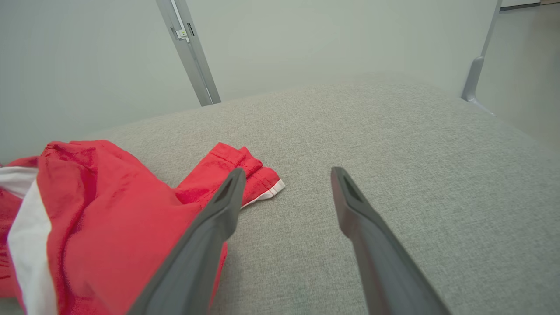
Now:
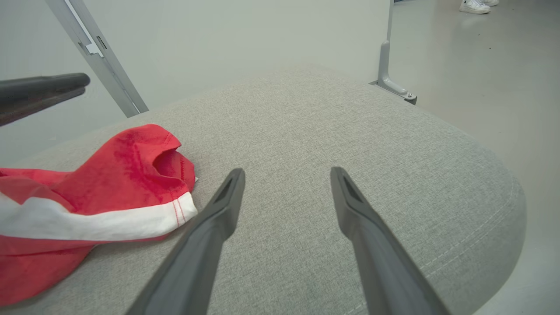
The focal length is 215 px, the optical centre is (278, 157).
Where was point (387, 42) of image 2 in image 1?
[481, 57]
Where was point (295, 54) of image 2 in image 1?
[374, 60]
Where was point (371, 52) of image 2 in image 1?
[461, 67]
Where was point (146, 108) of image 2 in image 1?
[217, 97]
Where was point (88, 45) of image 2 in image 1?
[178, 31]
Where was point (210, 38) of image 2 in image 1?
[290, 34]
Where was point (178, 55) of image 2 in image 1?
[257, 49]
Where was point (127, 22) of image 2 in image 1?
[217, 12]
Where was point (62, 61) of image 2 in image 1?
[154, 43]
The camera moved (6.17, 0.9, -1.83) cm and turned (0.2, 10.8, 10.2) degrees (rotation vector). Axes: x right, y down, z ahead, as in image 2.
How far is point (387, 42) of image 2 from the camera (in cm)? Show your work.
In image 1: (481, 57)
Lens distortion: too large to triangulate
Depth ≈ 88.9 cm
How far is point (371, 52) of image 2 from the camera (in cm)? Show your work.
In image 1: (461, 67)
Lens distortion: too large to triangulate
Depth ≈ 89.8 cm
